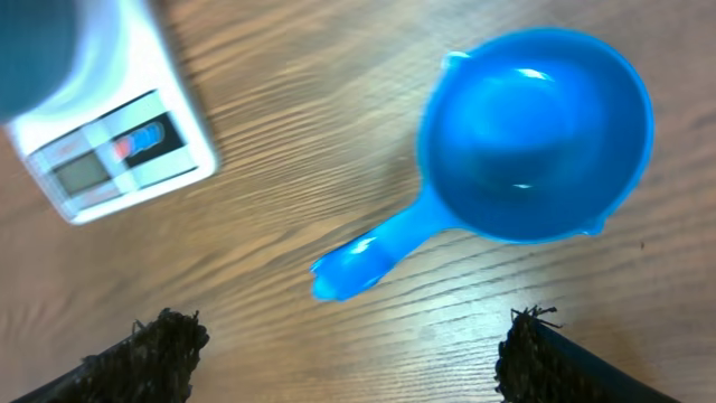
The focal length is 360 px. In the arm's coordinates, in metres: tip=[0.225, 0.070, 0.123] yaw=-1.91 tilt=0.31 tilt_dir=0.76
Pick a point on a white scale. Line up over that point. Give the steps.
White scale: at (113, 144)
Where the gripper would land: (405, 223)
Gap right in the picture ≈ -0.210 m
Gap up in the picture ≈ 0.026 m
Picture right, in the arm's axes = (cos(yaw), sin(yaw)) = (cos(-1.91), sin(-1.91)) = (-0.333, -0.943)
Picture up, in the arm's axes = (-sin(yaw), cos(yaw)) = (0.943, -0.333)
Move = gap right × picture right + gap up × picture up = -0.210 × (-0.333, -0.943) + 0.026 × (0.943, -0.333) = (0.094, 0.189) m
New position = tip + move = (0.225, 0.070) + (0.094, 0.189) = (0.319, 0.259) m
Distance to move = √(0.094² + 0.189²) = 0.211 m
Already lined up (within 0.02 m)? 0.211 ≥ 0.02, so no
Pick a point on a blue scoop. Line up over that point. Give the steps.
Blue scoop: at (535, 136)
Where the gripper would land: (405, 223)
Gap right in the picture ≈ 0.059 m
Gap up in the picture ≈ 0.040 m
Picture right, in the arm's axes = (cos(yaw), sin(yaw)) = (cos(-1.91), sin(-1.91)) = (-0.333, -0.943)
Picture up, in the arm's axes = (-sin(yaw), cos(yaw)) = (0.943, -0.333)
Move = gap right × picture right + gap up × picture up = 0.059 × (-0.333, -0.943) + 0.040 × (0.943, -0.333) = (0.018, -0.069) m
New position = tip + move = (0.225, 0.070) + (0.018, -0.069) = (0.243, 0.001) m
Distance to move = √(0.018² + (-0.069)²) = 0.071 m
Already lined up (within 0.02 m)? 0.071 ≥ 0.02, so no
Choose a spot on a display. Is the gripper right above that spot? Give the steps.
Display: at (81, 174)
Where the gripper would land: (405, 223)
Gap right in the picture ≈ -0.248 m
Gap up in the picture ≈ 0.003 m
Picture right, in the arm's axes = (cos(yaw), sin(yaw)) = (cos(-1.91), sin(-1.91)) = (-0.333, -0.943)
Picture up, in the arm's axes = (-sin(yaw), cos(yaw)) = (0.943, -0.333)
Move = gap right × picture right + gap up × picture up = -0.248 × (-0.333, -0.943) + 0.003 × (0.943, -0.333) = (0.085, 0.233) m
New position = tip + move = (0.225, 0.070) + (0.085, 0.233) = (0.310, 0.303) m
Distance to move = √(0.085² + 0.233²) = 0.248 m
Lined up (within 0.02 m)? 0.248 ≥ 0.02, so no
